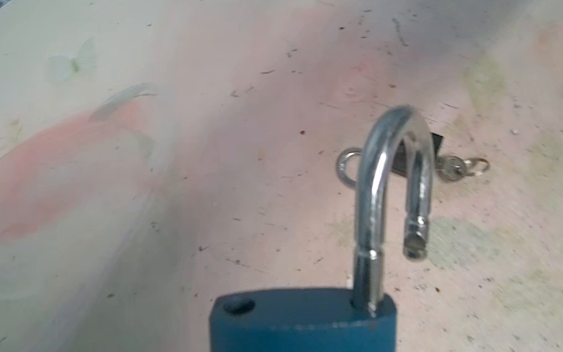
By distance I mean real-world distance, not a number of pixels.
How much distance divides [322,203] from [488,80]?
0.148m

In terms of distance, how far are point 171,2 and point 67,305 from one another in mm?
244

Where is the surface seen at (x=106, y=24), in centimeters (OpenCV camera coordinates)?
(-15.6, -12.7, 37.8)

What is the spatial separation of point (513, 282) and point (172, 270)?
0.208 meters

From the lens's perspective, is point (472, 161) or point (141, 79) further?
point (141, 79)

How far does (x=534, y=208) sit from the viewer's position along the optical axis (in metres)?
0.256

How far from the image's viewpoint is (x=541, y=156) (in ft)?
0.878

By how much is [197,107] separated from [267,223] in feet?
0.350

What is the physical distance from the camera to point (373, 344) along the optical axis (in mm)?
83

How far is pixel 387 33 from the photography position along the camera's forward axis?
1.069 feet

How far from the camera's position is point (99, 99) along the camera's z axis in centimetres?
34.6

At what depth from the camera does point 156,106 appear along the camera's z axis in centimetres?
33.3

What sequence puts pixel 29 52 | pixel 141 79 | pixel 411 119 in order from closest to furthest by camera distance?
pixel 411 119 → pixel 141 79 → pixel 29 52

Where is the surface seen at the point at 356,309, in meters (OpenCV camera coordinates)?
(0.016, 0.025, 0.087)

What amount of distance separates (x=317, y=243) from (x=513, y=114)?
0.523 ft

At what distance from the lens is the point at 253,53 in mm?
339

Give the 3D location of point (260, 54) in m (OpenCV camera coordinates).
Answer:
(-0.017, -0.092, 0.337)

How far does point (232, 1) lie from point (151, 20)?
72 millimetres

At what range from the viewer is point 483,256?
250 mm

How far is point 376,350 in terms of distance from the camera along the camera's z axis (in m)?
0.084

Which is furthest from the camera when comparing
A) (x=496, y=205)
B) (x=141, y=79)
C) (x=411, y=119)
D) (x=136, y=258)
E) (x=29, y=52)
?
(x=29, y=52)

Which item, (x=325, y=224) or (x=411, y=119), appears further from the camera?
(x=325, y=224)

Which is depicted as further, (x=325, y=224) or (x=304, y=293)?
(x=325, y=224)
